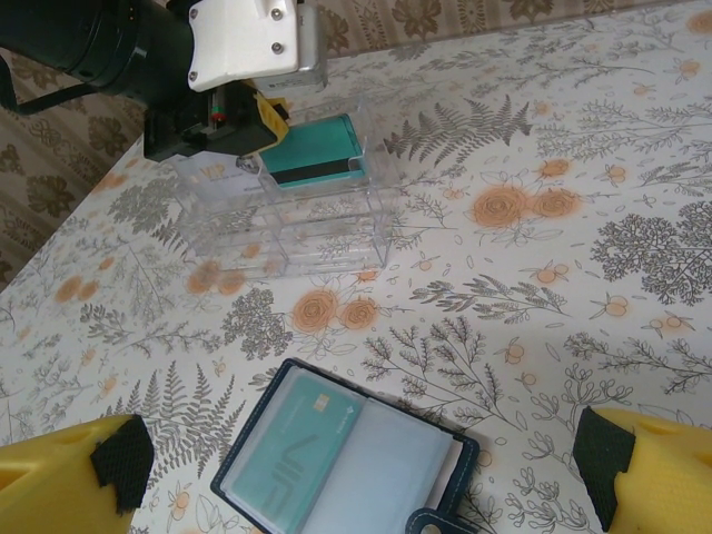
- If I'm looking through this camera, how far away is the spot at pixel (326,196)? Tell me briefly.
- The depth is 399 mm.
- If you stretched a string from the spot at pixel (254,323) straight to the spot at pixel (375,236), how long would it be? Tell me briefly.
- The distance is about 130 mm.
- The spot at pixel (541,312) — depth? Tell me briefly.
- I'd say 287 mm.
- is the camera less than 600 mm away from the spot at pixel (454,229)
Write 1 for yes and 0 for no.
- 1
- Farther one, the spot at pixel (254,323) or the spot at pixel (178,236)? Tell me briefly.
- The spot at pixel (178,236) is farther.
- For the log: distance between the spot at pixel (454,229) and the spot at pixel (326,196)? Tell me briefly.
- approx 121 mm
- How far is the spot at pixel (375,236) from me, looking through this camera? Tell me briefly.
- 381 mm, roughly.
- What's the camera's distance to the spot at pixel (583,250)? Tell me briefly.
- The depth is 301 mm.
